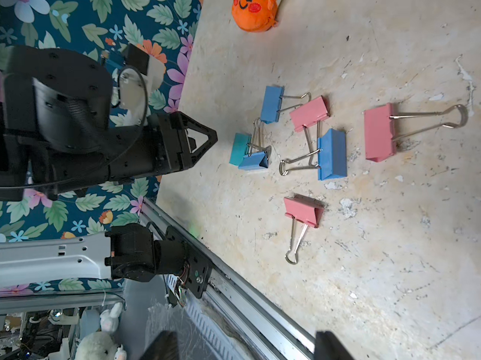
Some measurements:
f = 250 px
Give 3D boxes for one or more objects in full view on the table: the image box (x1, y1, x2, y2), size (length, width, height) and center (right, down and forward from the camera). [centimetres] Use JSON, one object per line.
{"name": "blue binder clip", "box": [318, 128, 347, 181], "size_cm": [5.1, 3.1, 2.1], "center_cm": [10.6, -2.3, 29.7]}

